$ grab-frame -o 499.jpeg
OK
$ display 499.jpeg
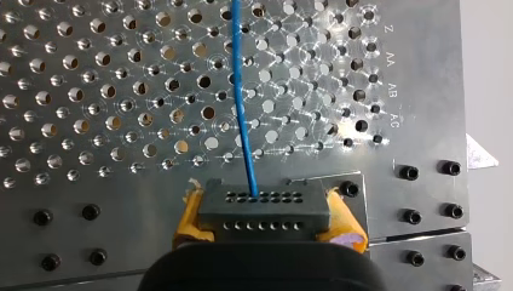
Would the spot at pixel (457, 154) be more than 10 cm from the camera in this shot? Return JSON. {"answer": true}
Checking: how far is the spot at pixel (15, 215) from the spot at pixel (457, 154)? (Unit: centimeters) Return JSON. {"answer_cm": 29.4}
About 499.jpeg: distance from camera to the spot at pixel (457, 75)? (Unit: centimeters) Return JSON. {"answer_cm": 24.4}
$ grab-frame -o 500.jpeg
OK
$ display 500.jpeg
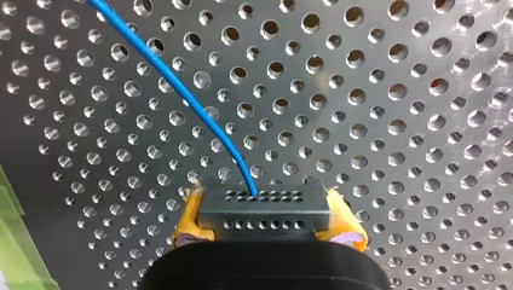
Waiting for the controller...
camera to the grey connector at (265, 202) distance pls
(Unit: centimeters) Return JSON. {"answer_cm": 11.7}
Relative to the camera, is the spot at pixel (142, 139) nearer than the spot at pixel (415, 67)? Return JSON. {"answer": false}
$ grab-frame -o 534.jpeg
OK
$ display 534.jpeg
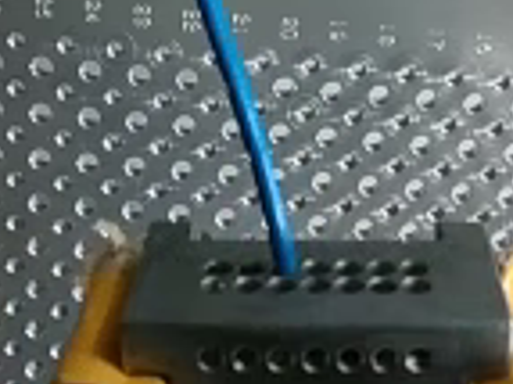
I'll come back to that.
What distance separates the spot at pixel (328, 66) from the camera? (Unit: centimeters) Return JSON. {"answer_cm": 44.1}
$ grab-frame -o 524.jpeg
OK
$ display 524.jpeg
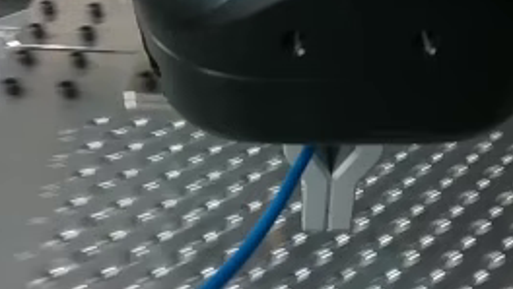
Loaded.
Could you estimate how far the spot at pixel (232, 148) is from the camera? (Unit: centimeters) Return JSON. {"answer_cm": 30.9}
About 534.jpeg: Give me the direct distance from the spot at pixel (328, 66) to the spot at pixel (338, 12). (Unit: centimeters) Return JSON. {"answer_cm": 2.3}
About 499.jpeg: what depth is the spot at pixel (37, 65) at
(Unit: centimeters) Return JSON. {"answer_cm": 22.7}
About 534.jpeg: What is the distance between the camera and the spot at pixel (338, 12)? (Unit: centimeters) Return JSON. {"answer_cm": 43.3}
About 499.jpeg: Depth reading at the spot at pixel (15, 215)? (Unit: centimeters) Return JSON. {"answer_cm": 23.5}
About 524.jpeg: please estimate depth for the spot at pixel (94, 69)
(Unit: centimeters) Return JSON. {"answer_cm": 35.6}
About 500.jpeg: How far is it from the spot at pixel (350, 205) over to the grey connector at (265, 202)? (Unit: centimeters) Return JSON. {"answer_cm": 12.8}
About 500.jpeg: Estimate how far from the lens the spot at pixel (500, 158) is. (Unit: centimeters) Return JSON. {"answer_cm": 20.2}
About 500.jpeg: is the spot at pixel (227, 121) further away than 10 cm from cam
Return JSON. {"answer": true}
